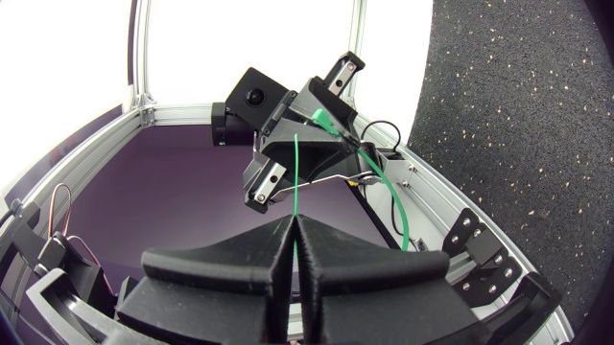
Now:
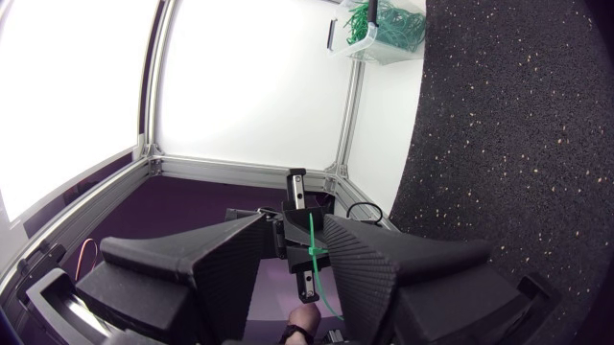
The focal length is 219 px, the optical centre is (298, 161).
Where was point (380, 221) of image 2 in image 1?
[397, 148]
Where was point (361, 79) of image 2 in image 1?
[363, 9]
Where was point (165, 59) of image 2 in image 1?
[151, 6]
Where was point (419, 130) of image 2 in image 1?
[435, 49]
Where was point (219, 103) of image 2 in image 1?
[212, 41]
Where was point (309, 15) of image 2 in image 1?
out of view
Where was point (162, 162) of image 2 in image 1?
[155, 111]
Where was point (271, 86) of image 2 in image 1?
[267, 18]
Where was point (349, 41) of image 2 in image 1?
out of view
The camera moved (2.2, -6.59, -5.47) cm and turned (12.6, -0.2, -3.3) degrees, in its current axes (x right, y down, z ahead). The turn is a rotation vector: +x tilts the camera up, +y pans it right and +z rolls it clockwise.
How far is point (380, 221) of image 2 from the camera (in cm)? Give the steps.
Same point in image 1: (397, 148)
Lens distortion: too large to triangulate
Depth by eye: about 51.2 cm
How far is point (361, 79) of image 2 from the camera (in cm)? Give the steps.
Same point in image 1: (363, 9)
Lens distortion: too large to triangulate
Depth by eye: about 75.9 cm
